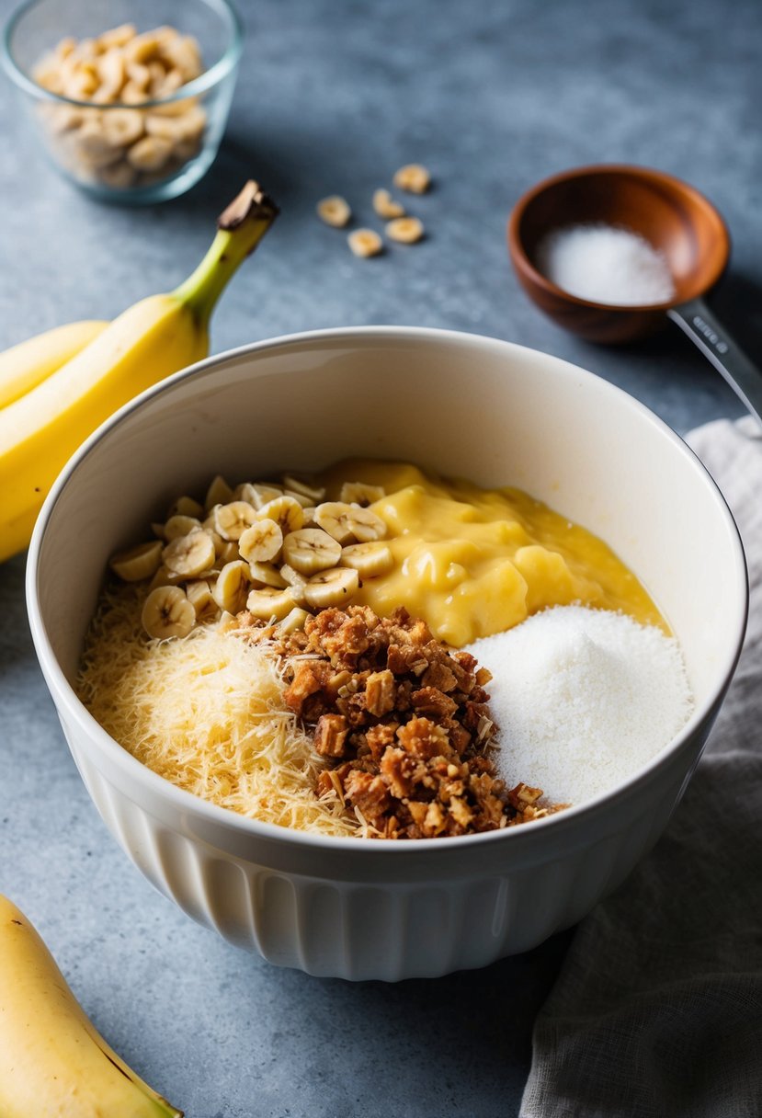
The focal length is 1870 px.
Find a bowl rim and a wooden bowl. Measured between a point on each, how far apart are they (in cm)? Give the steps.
Bowl rim: at (367, 845), depth ≈ 54.8 cm
Wooden bowl: at (632, 212), depth ≈ 93.4 cm
Offset in the image plane ≈ 28.8 cm
Depth offset = 93.4 - 54.8 = 38.6 cm
Straight-line distance = sqrt(offset in the image plane^2 + depth offset^2) = sqrt(28.8^2 + 38.6^2) = 48.2 cm
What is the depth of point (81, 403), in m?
0.742
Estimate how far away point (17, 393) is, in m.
0.772
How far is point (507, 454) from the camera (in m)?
0.748
